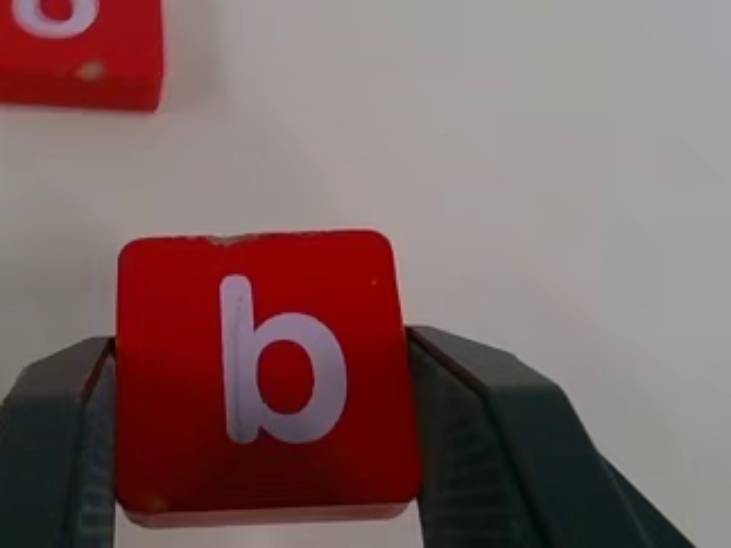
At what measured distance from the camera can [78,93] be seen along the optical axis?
0.144 m

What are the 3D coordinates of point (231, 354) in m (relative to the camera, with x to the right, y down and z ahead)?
(-0.015, 0.009, 0.097)

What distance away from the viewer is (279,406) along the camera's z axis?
9.5 centimetres

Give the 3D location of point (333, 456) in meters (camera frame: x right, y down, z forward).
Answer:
(-0.003, 0.019, 0.093)

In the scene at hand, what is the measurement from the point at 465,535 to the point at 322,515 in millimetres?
19

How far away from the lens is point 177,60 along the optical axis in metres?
0.160

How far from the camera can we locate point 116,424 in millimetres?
92

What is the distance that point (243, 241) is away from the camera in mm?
103

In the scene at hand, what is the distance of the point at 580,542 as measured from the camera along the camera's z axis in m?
0.066

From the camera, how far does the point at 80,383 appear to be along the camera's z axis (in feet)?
0.266

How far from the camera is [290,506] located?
0.299ft

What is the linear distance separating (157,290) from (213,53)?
0.077 meters

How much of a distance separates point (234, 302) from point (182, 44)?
80 mm

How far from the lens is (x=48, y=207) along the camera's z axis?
5.33 inches

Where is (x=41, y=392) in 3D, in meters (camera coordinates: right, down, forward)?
(-0.029, 0.011, 0.078)
